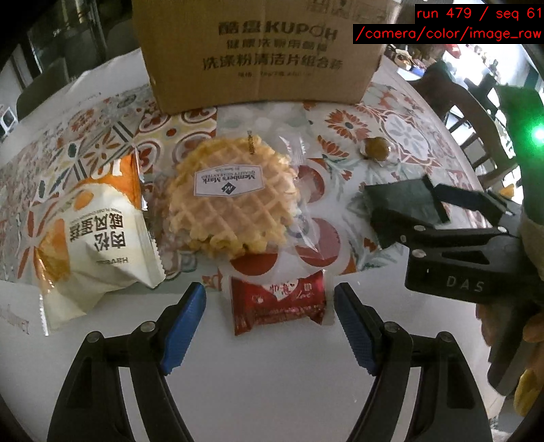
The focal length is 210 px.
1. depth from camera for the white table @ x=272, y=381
10.3 centimeters
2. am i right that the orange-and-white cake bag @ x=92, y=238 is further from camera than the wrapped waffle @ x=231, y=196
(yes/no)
no
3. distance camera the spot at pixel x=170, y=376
9.8 centimeters
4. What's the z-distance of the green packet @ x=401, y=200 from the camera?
14.5 centimeters
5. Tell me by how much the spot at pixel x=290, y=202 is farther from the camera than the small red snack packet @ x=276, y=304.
2.0 centimeters
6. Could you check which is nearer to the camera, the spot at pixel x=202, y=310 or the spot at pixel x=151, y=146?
the spot at pixel x=202, y=310
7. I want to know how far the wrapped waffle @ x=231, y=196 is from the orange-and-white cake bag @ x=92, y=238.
8.2 centimeters
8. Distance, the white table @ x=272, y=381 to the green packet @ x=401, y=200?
16.2 centimeters
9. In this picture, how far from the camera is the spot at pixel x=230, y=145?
13.1 centimeters
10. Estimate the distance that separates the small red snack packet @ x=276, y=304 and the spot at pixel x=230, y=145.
10.4 centimeters
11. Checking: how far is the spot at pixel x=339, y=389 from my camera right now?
10.2 centimeters
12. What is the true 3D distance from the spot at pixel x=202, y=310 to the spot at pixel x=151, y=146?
15.4 centimeters
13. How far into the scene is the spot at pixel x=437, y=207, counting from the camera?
14.8 centimeters
